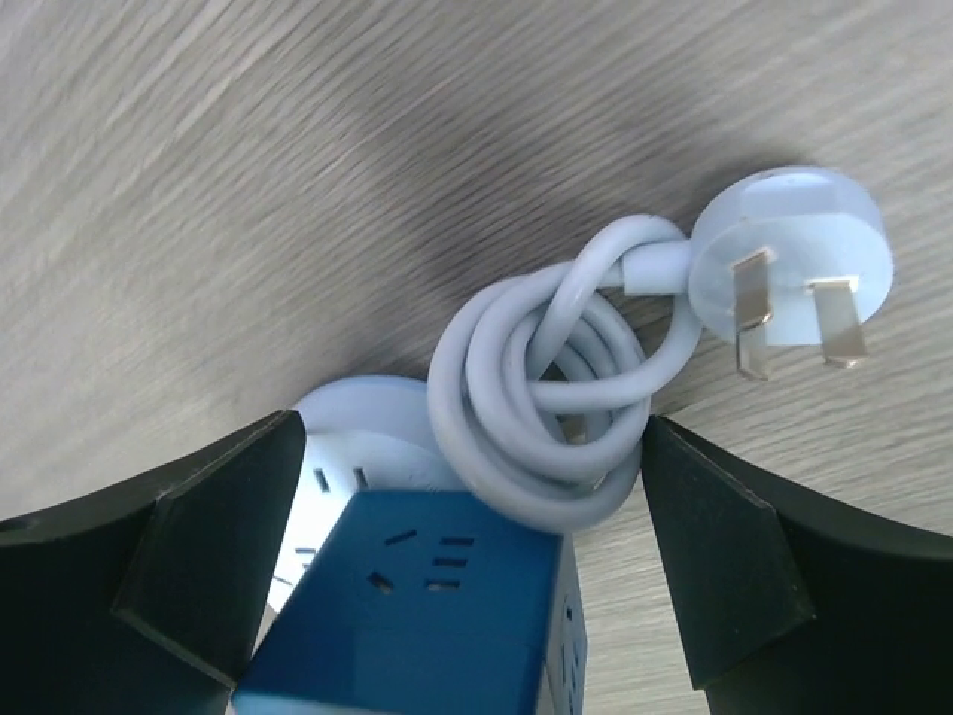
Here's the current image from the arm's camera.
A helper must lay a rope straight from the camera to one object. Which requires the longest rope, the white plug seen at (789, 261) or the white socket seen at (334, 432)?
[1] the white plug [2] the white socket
2
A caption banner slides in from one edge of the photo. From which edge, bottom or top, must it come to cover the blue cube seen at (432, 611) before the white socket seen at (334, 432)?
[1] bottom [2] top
1
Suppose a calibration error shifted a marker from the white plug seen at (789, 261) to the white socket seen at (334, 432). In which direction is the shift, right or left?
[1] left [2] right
1
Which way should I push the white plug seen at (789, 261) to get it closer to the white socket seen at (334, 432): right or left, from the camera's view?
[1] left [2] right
1
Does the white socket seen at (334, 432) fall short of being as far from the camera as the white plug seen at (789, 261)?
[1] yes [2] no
2
